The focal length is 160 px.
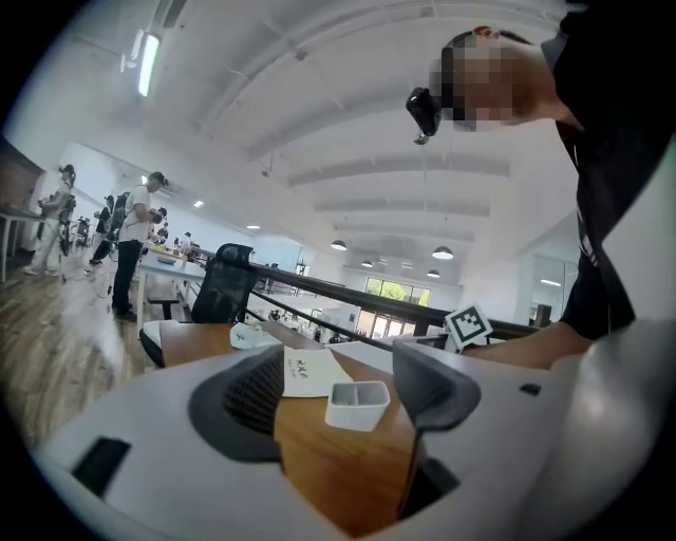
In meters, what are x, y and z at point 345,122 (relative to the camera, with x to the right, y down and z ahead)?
(0.127, -2.289, 1.957)

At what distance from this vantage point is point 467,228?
154.02 inches

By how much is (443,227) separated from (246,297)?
527.7cm

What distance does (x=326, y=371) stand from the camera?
0.467m

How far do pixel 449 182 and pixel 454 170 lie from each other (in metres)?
0.480

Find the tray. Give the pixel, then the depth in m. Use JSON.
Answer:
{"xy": [357, 405], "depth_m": 0.263}

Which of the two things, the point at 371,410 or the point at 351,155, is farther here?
the point at 351,155

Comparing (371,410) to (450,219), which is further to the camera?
(450,219)

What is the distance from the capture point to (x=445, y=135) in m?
1.859

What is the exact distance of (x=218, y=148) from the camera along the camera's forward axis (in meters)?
2.584

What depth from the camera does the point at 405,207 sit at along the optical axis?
160.65 inches

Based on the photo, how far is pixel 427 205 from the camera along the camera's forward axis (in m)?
3.756

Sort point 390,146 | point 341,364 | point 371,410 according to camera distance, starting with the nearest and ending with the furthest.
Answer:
point 371,410 < point 341,364 < point 390,146

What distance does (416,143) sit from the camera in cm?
149.4

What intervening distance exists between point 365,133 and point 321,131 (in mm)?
792

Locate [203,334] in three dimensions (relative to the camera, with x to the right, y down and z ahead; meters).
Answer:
(-0.493, 0.243, 0.455)

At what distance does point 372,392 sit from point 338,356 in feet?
1.059

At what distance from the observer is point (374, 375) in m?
0.514
